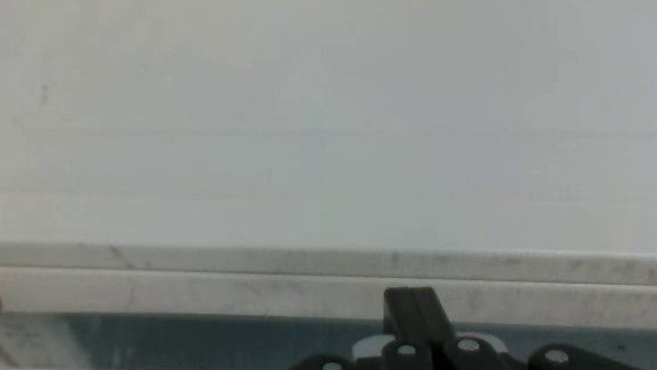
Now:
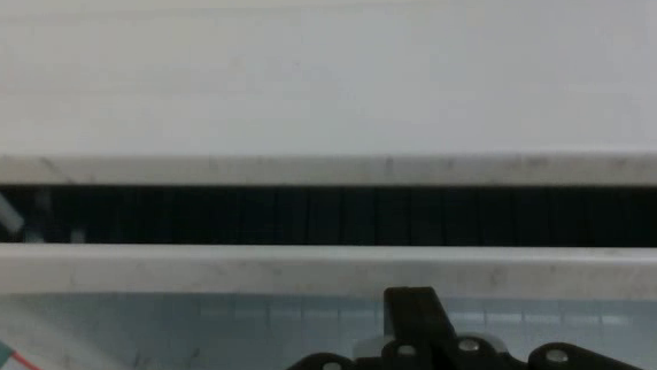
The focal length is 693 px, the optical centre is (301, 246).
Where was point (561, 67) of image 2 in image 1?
[528, 187]
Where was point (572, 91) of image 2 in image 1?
[538, 207]
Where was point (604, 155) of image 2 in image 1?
[564, 258]
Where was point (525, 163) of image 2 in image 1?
[502, 262]
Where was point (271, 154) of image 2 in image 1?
[300, 248]
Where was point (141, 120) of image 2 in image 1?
[194, 217]
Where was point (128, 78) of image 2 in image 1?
[182, 184]
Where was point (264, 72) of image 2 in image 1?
[293, 183]
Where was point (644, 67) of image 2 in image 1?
[594, 190]
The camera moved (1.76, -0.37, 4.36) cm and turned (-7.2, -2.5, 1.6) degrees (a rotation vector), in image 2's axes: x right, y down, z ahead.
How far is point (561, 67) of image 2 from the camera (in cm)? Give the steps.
Match in image 1: (528, 187)
Lens distortion: small
Without the rotation = (528, 187) rotated by (7.2, 2.5, -1.6) degrees = (564, 89)
Shift in y = 89 - 67 = 22 px
Pixels from centre = 89 - 246 = -157 px
Depth = (focal length * move down - pixels from centre * move ahead) / shift = (693 * (-0.37) - (-157) * 4.36) / 22 = (-256.41 - (-684.52)) / 22 = 428.11 / 22 = 19.5 cm
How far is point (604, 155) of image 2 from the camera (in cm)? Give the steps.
Match in image 1: (564, 258)
Lens distortion: small
Without the rotation = (564, 258) rotated by (7.2, 2.5, -1.6) degrees = (600, 162)
Shift in y = 162 - 155 = 7 px, too small to triangulate
Depth by eye ~ 18.3 cm
